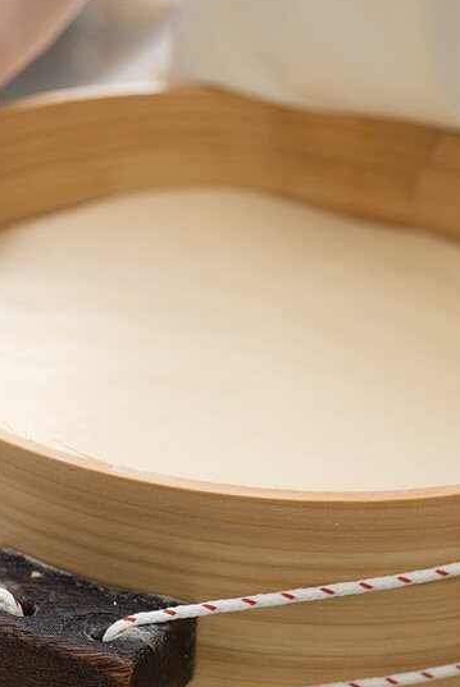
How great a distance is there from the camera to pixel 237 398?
38.0 inches

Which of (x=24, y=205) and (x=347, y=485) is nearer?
(x=347, y=485)

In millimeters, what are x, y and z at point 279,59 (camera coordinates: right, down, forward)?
(42, -231, 1209)

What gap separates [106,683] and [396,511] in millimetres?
166

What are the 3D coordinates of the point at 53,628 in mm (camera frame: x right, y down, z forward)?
(-88, 142, 718)

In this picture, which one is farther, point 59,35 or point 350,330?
point 59,35

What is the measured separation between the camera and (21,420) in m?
0.92

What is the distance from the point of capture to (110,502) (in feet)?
2.37

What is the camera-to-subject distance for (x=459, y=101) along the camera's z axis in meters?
1.15

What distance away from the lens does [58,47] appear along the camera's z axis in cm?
192

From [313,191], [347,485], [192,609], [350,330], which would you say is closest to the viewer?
[192,609]

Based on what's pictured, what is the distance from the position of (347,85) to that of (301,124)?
0.08m

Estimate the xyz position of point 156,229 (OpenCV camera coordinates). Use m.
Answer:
(-0.06, -0.09, 1.20)

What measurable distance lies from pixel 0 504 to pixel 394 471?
0.26m

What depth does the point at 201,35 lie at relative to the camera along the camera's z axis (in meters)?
1.23

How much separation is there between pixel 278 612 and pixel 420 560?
8cm

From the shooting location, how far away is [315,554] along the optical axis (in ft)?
2.36

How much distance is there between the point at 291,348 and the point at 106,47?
3.22 ft

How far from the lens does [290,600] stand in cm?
73

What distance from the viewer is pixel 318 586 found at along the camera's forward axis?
733 millimetres

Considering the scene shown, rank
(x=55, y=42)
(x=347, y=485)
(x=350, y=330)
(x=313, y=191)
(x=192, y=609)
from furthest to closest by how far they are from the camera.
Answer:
(x=55, y=42) > (x=313, y=191) > (x=350, y=330) > (x=347, y=485) > (x=192, y=609)

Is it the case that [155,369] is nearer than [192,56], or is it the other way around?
[155,369]

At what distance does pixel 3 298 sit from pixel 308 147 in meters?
0.34
